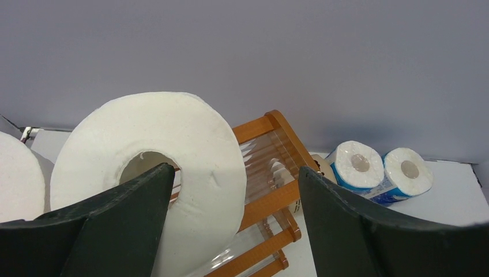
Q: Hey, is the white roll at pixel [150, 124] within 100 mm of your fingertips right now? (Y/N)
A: Y
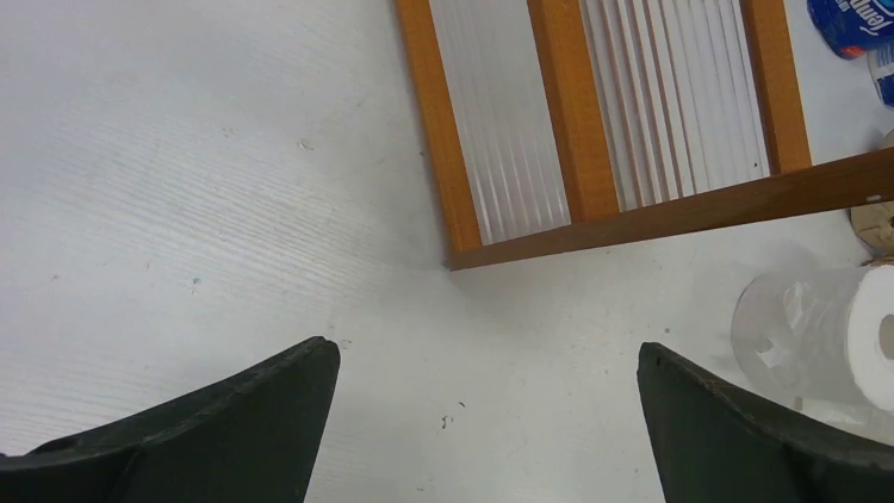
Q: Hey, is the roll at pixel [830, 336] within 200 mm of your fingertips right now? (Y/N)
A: N
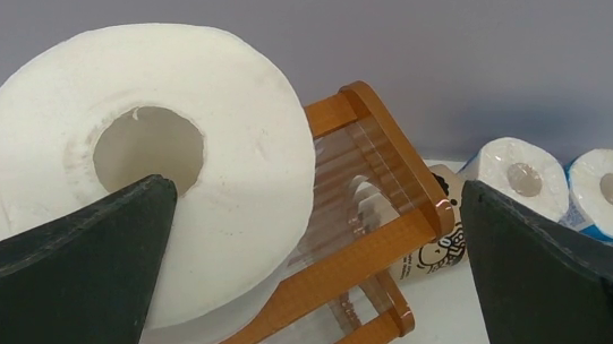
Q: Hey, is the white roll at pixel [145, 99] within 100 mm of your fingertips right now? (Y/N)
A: Y
